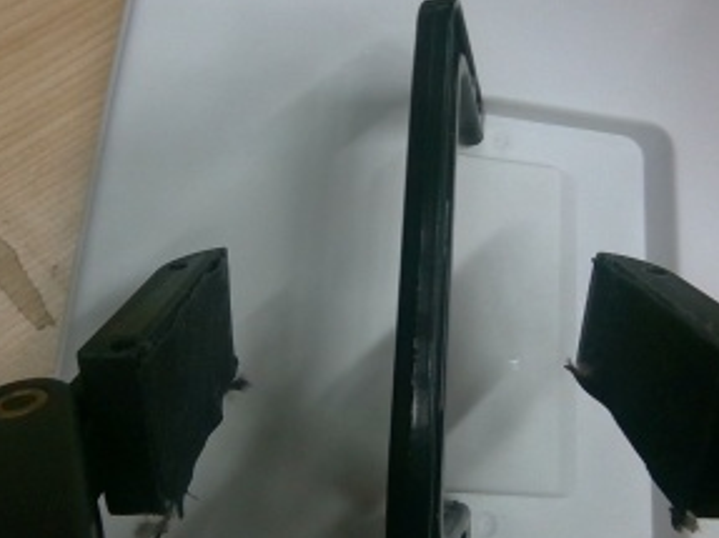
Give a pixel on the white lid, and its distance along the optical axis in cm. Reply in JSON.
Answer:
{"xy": [254, 158], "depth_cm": 13.1}

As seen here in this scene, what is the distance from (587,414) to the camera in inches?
5.16

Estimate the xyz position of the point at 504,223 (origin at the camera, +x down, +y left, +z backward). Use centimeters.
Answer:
(-1.1, -3.7, -13.7)

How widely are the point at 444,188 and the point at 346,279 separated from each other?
0.155ft

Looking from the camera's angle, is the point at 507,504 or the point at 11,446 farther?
the point at 507,504

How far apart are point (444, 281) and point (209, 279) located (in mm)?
37

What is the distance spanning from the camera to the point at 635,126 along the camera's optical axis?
14.6cm

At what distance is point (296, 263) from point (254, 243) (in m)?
0.011

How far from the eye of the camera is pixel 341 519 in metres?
0.117

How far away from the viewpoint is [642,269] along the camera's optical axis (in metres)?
0.088

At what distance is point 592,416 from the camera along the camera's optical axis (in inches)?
5.16

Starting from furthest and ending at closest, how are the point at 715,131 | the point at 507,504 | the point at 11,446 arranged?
the point at 715,131
the point at 507,504
the point at 11,446

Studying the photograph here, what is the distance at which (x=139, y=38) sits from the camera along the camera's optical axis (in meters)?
0.132

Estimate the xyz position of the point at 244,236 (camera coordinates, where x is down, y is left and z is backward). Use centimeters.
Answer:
(-0.8, 2.7, -12.7)

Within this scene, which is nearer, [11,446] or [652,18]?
[11,446]

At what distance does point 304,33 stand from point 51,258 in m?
0.089

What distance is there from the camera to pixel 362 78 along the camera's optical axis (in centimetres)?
13.9

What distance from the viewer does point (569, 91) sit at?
0.145m
